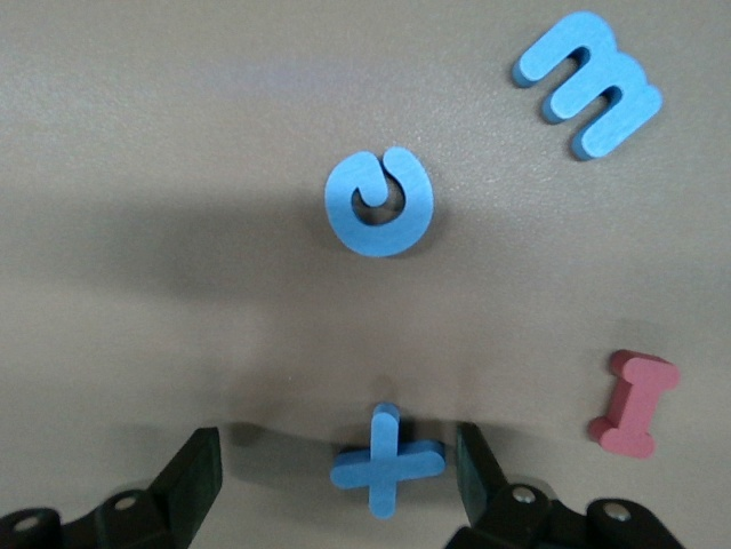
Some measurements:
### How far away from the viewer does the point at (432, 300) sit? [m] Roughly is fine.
about 0.14m

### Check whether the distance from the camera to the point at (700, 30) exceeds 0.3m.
no

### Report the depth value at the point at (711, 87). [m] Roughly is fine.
about 0.12m

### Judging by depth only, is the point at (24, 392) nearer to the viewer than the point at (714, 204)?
no

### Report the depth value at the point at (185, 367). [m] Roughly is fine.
about 0.15m

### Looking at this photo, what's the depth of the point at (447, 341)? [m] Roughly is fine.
about 0.14m

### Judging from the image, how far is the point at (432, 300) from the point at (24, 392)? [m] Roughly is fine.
about 0.14m

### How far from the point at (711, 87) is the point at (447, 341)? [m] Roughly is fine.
about 0.10m

